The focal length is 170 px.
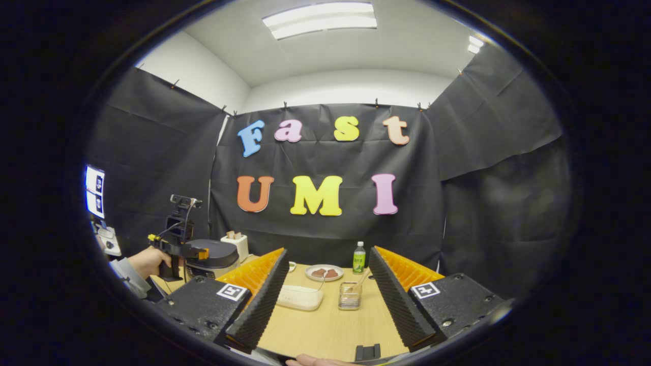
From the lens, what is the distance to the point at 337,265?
998 mm

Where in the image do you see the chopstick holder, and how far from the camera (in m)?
(349, 296), 0.420 m

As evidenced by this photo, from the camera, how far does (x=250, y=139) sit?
1252mm

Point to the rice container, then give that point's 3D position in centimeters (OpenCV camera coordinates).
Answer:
[300, 297], at (-7.9, 40.5, 40.6)

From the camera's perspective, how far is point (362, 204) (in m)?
1.063

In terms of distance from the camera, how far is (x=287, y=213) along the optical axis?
111.6 centimetres

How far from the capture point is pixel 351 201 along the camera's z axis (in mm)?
1088

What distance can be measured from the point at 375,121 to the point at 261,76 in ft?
7.183

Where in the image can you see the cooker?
(213,256)

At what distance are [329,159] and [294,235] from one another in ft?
2.141

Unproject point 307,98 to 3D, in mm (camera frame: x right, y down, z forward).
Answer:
(-223, -1278, 1815)

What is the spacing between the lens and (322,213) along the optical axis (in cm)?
109.5

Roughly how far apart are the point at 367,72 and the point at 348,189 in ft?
6.736

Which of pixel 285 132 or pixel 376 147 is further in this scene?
pixel 285 132

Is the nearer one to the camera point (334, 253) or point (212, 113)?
point (334, 253)

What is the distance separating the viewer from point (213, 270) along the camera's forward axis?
368 mm

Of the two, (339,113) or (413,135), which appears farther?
(339,113)

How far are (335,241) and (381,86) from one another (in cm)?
209.0

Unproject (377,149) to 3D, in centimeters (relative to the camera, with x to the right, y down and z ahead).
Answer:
(37.7, -30.0, 112.0)

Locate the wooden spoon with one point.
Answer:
(363, 276)

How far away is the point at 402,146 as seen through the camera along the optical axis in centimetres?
109.5
